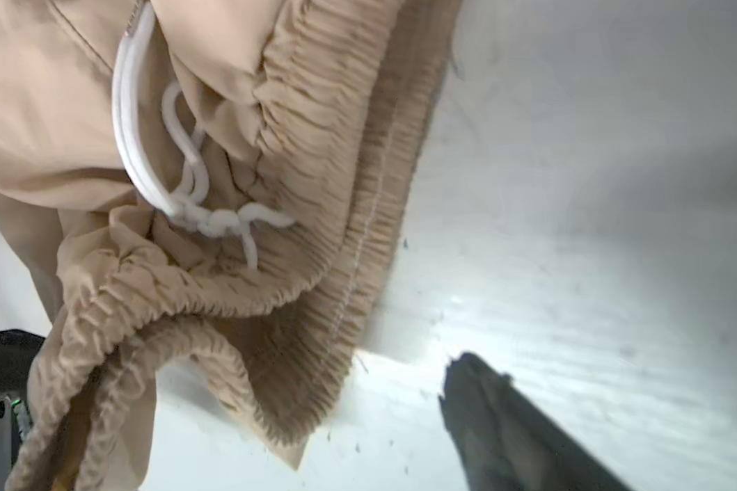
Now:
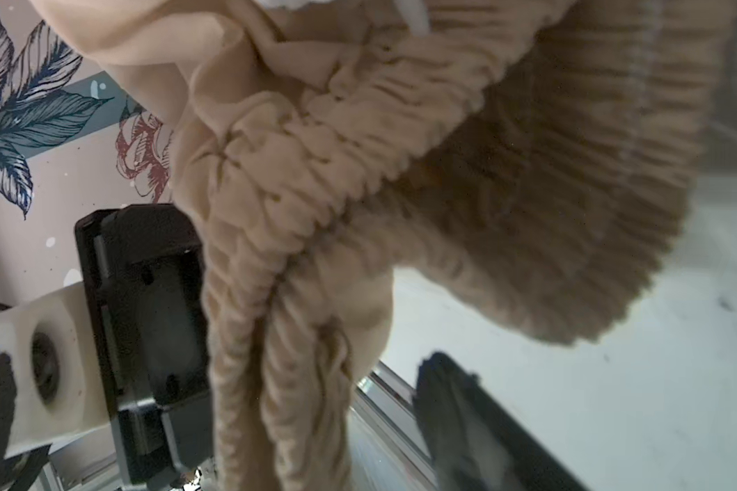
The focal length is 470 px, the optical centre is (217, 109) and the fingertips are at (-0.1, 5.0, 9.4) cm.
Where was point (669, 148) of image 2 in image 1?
[340, 362]
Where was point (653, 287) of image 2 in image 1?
[316, 431]
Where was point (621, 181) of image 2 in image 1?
[317, 374]
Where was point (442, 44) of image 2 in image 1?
[260, 277]
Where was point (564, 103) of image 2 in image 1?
[303, 326]
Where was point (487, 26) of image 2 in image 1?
[282, 279]
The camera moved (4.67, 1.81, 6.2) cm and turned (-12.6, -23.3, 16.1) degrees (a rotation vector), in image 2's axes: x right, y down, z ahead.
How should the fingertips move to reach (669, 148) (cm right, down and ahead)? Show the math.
In image 1: (340, 362)
Lens distortion: small, but non-square pixels can throw off triangulation
Depth by eye ≈ 7.7 cm
Right of the camera = (x - centre x) × depth / focal length = (669 - 217) × 7.7 / 470 = 7.4 cm
Down from the camera = (y - centre y) × depth / focal length = (148 - 109) × 7.7 / 470 = 0.6 cm
From the fingertips = (right, down, depth) - fingertips = (7.4, 0.6, 7.7) - (-0.1, 5.0, 9.4) = (7.5, -4.4, -1.7) cm
Between the fingers? no
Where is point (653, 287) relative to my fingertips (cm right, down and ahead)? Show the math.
In image 1: (316, 431)
Lens distortion: small, but non-square pixels can throw off triangulation
Depth by eye ≈ 10.2 cm
Right of the camera ≈ 9.5 cm
Down from the camera ≈ 3.6 cm
From the fingertips = (right, down, depth) - fingertips = (9.5, 3.6, 10.2) - (-0.1, 5.0, 9.4) = (9.6, -1.4, 0.8) cm
Between the fingers? no
